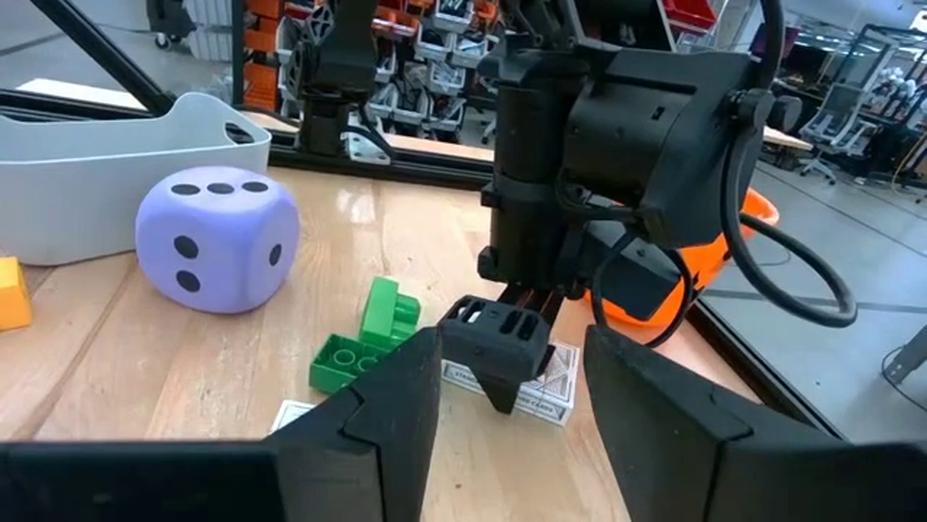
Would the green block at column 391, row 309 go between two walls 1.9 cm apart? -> no
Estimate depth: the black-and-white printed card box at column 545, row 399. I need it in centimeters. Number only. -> 31.7
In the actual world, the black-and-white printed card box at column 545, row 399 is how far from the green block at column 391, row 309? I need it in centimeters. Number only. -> 12.2
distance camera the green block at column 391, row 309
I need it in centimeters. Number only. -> 32.7
